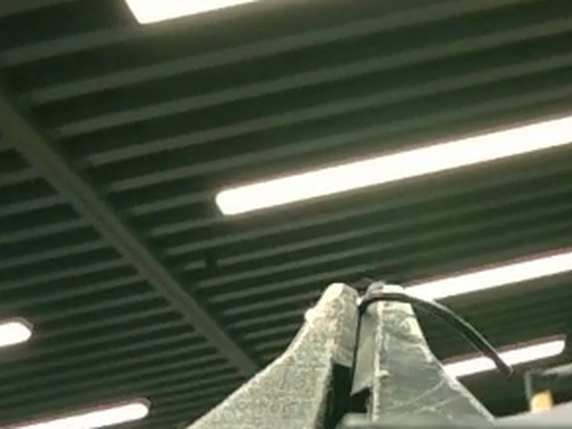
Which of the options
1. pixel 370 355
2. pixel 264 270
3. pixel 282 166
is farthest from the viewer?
pixel 264 270

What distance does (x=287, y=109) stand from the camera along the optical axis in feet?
7.70

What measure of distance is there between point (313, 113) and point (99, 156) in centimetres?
62.0

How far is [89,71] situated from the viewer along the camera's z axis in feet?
7.37

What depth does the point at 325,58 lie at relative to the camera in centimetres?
220.7

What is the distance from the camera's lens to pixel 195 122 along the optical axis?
7.868 feet

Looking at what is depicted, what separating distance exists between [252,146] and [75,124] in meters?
0.50

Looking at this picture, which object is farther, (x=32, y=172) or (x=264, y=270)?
(x=264, y=270)

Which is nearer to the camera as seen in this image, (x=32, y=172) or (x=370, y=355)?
(x=370, y=355)

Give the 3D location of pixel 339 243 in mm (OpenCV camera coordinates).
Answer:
(199, 100, 3051)

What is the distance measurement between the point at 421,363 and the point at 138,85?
7.474 feet

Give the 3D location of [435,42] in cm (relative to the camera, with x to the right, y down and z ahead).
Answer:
(38.1, -43.5, 211.8)

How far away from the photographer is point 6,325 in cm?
345.7

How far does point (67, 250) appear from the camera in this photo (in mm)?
3021

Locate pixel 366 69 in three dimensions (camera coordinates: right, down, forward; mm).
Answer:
(214, -373, 2188)

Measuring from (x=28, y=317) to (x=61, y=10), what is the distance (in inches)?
62.46

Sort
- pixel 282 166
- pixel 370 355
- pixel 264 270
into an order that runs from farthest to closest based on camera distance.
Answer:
pixel 264 270 > pixel 282 166 > pixel 370 355

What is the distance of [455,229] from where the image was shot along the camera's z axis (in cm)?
302.4

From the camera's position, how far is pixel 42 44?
7.099 ft

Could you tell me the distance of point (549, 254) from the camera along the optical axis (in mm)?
3157

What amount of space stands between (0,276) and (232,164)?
3.484ft

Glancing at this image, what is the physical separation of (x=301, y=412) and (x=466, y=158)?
2.39 meters
